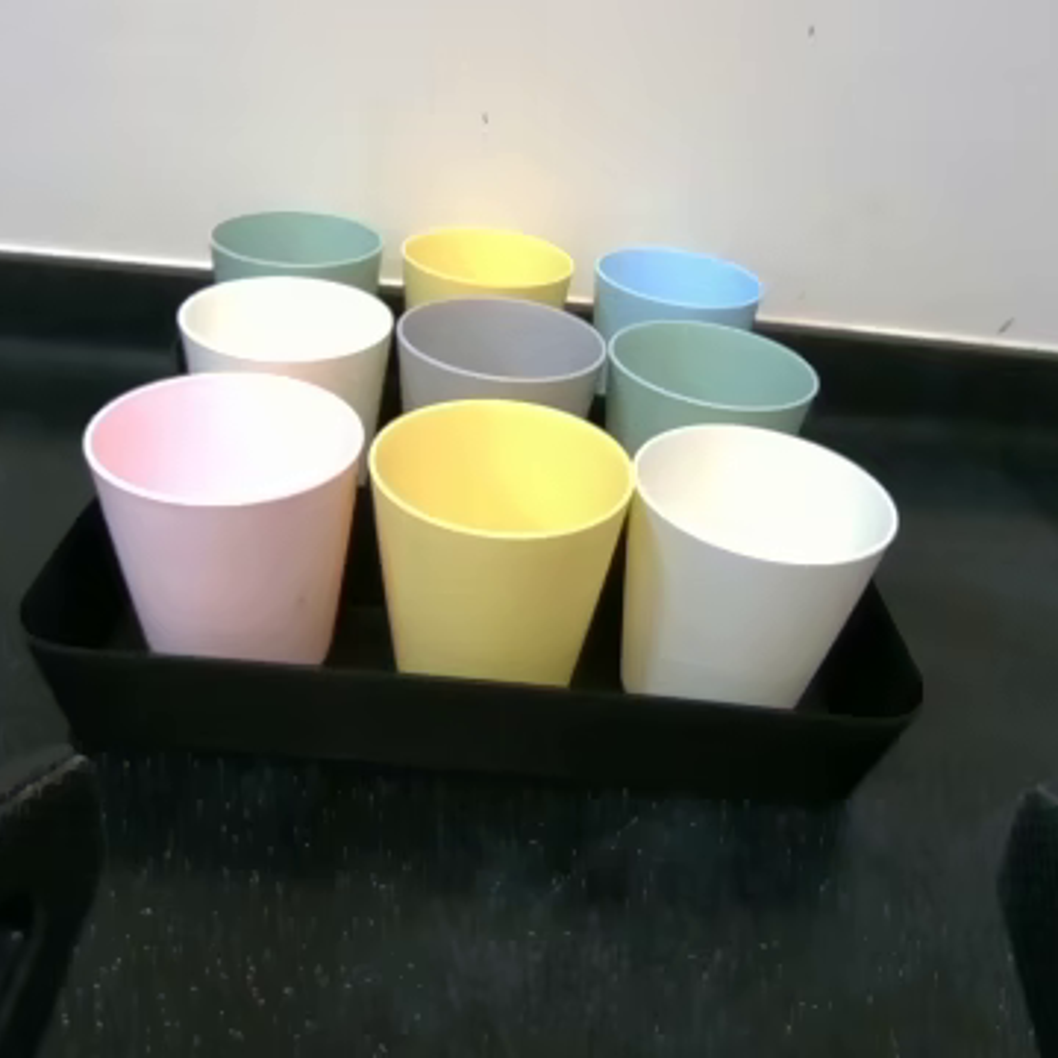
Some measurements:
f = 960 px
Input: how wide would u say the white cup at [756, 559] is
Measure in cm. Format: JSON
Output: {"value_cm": 6.5}
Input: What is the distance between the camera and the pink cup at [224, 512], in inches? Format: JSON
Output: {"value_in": 9.5}
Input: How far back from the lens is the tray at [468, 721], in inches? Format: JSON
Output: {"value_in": 10.6}
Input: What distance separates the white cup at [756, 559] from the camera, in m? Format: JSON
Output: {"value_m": 0.244}
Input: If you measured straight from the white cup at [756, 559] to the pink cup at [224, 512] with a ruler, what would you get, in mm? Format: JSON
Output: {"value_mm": 136}
